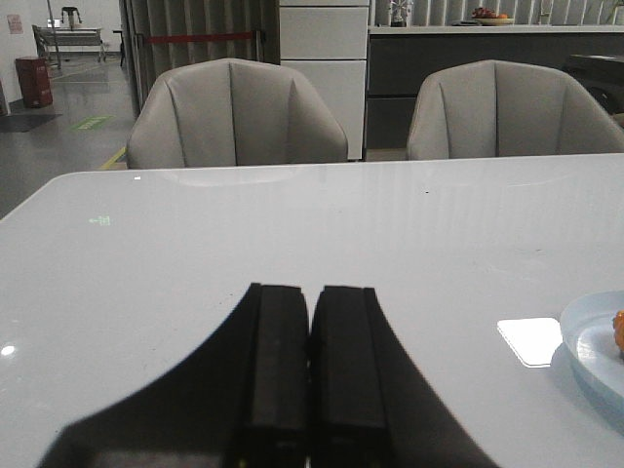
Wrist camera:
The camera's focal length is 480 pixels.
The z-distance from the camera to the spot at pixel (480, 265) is 54 cm.
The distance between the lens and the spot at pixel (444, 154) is 108 cm.
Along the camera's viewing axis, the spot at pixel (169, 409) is 7 cm out.
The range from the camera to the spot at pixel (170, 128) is 108 cm.
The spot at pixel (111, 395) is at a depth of 36 cm.
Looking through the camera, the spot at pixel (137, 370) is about 38 cm away.
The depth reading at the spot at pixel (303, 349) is 9 cm.
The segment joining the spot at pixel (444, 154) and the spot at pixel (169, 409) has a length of 107 cm.
